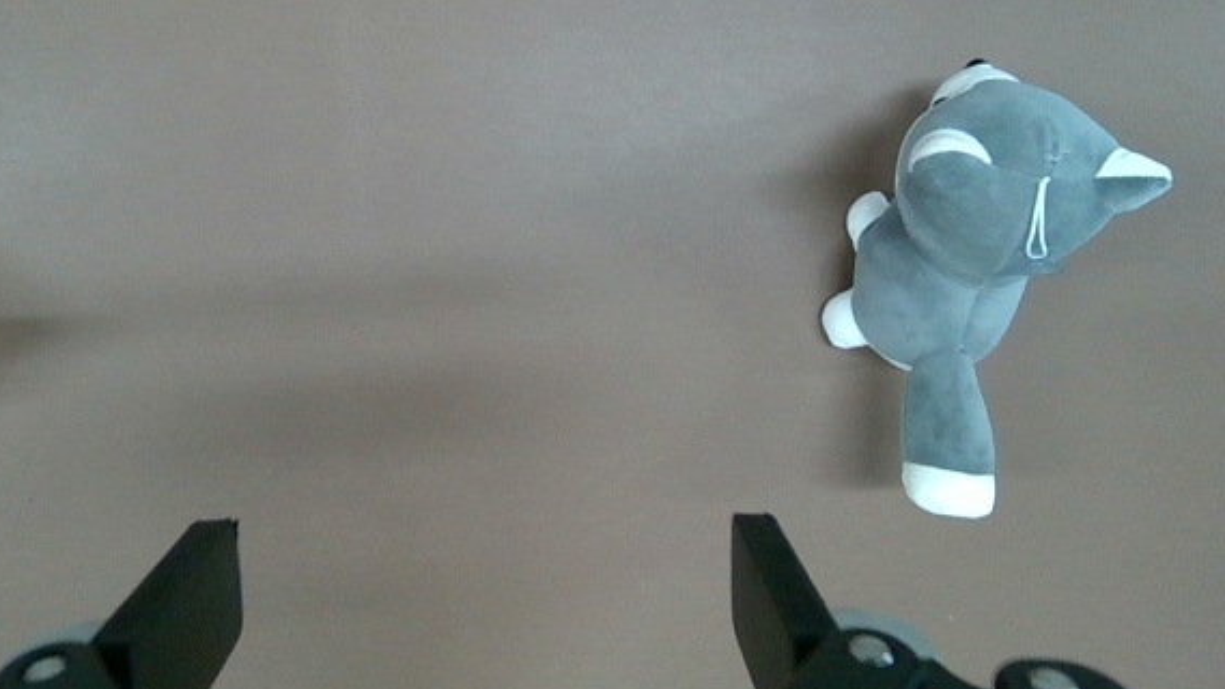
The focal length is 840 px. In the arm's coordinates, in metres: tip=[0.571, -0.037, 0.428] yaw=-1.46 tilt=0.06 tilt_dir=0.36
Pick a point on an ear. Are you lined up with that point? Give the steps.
Ear: at (1131, 177)
Going straight down, the gripper lands at: (530, 275)
Error right in the picture ≈ 0.325 m
Error up in the picture ≈ 0.066 m
Picture right, in the arm's axes = (cos(yaw), sin(yaw)) = (cos(-1.46), sin(-1.46)) = (0.111, -0.994)
Picture up, in the arm's axes = (-sin(yaw), cos(yaw)) = (0.994, 0.111)
Move = error right × picture right + error up × picture up = 0.325 × (0.111, -0.994) + 0.066 × (0.994, 0.111) = (0.102, -0.316) m
Goal = tip + move = (0.571, -0.037) + (0.102, -0.316) = (0.673, -0.353) m
Distance to move = √(0.102² + (-0.316)²) = 0.332 m
Lined up (within 0.02 m)? 0.332 ≥ 0.02, so no
